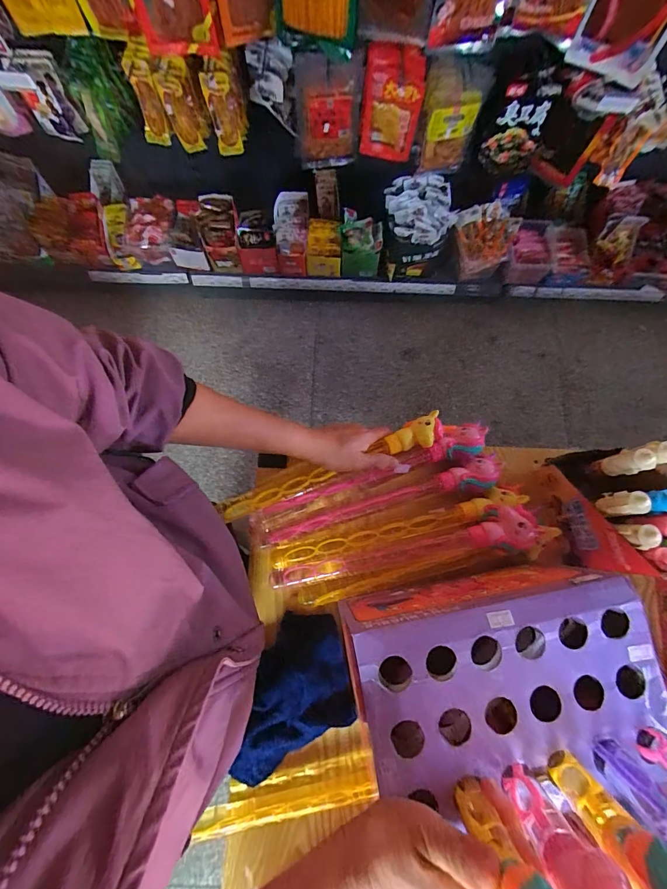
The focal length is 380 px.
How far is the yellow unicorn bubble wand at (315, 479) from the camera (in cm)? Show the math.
Edges: (219, 513), (442, 427)
Real size ≈ 32.9 cm
Size in pixels = sqrt((442 - 219)^2 + (513 - 427)^2) = 239 px
Distance from the camera = focal length * real size / size in pixels = 380 * 32.9 / 239 = 52.3 cm
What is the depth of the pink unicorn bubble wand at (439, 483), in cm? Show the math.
Edges: (266, 534), (498, 467)
Real size ≈ 32.7 cm
Size in pixels = sqrt((498 - 266)^2 + (534 - 467)^2) = 241 px
Distance from the camera = focal length * real size / size in pixels = 380 * 32.7 / 241 = 51.6 cm
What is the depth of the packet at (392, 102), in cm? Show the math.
Edges: (398, 43), (386, 161)
Real size ≈ 32.0 cm
Size in pixels = sqrt((398 - 386)^2 + (161 - 43)^2) = 119 px
Distance from the camera = focal length * real size / size in pixels = 380 * 32.0 / 119 = 102.2 cm
